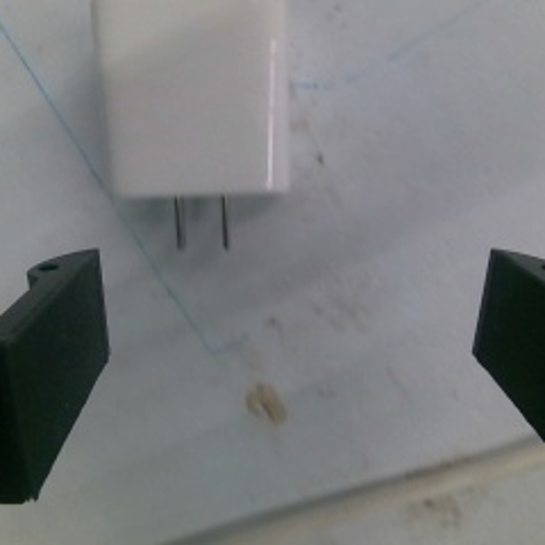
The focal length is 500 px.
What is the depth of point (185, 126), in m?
0.113
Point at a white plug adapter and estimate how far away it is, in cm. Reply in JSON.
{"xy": [191, 96], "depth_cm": 11.2}
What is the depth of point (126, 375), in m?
0.165
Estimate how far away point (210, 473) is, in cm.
17.1
